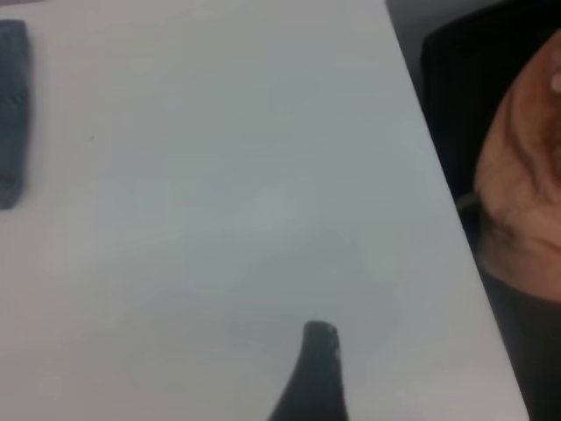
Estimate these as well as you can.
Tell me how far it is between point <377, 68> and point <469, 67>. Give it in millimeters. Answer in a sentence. Measured in 3D, the distance from point <377, 68> to point <469, 67> is 329 millimeters.
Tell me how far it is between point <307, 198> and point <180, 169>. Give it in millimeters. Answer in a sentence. Measured in 3D, the distance from point <307, 198> to point <180, 169> is 129 millimeters.
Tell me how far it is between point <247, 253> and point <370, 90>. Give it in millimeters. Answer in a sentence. Measured in 3D, the distance from point <247, 253> to point <370, 90> is 226 millimeters.
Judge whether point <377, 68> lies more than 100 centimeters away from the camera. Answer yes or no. No.
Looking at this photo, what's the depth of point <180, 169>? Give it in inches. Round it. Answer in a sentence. From the viewpoint of this photo, point <180, 169> is 21 inches away.
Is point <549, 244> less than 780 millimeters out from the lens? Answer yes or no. Yes.
